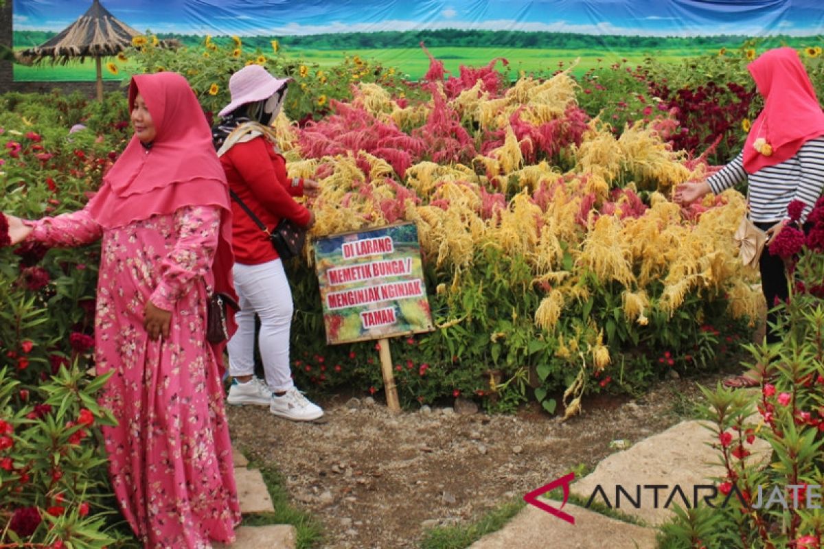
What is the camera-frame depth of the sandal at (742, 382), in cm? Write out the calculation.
Opposite edges: (723, 382), (761, 381)
Actual span across the line of sight: about 20.3 cm
Apparent span = sqrt((761 - 723)^2 + (382 - 381)^2) = 38 px
Focal length: about 950 px
Depth = focal length * actual span / apparent span = 950 * 20.3 / 38 = 507.5 cm
